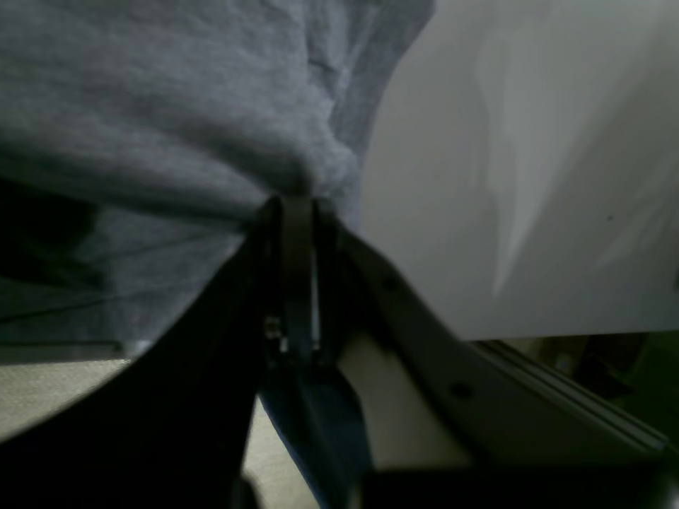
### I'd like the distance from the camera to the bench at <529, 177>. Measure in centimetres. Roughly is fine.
31 centimetres from the camera.

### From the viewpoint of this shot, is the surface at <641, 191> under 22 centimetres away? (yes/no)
no

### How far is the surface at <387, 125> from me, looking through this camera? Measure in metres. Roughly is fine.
Approximately 0.22 metres.

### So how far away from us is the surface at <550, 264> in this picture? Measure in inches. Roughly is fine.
Approximately 14 inches.

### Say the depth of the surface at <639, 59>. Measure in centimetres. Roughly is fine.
That's 33 centimetres.

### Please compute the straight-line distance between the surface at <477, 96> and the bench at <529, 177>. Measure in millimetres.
Around 88 millimetres.

